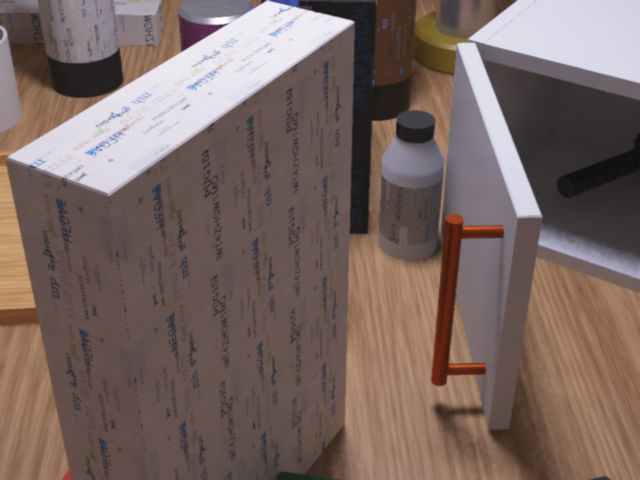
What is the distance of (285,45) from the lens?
483mm

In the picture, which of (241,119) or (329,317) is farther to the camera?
(329,317)

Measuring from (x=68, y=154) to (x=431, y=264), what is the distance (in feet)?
1.52

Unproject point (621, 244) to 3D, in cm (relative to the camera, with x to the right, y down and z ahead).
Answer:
(24.6, 0.4, 82.0)

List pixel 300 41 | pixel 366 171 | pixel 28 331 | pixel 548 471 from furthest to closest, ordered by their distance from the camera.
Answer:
pixel 366 171, pixel 28 331, pixel 548 471, pixel 300 41

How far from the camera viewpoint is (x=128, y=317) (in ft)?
1.35

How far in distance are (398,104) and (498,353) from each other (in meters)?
0.44

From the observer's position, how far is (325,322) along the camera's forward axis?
591 mm

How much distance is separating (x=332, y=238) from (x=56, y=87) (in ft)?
1.95

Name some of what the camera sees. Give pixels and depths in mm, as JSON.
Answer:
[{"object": "box", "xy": [200, 256], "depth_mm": 446}, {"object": "bottle", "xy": [411, 189], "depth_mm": 783}]

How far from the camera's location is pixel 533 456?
650 mm

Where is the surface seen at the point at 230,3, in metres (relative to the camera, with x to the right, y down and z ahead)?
(-0.087, -0.231, 0.981)

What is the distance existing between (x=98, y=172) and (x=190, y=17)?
1.971 ft

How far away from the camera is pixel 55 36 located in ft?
3.35

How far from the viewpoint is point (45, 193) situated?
39.5cm

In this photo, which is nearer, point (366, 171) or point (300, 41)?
point (300, 41)

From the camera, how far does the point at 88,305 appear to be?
418mm

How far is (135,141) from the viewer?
16.03 inches
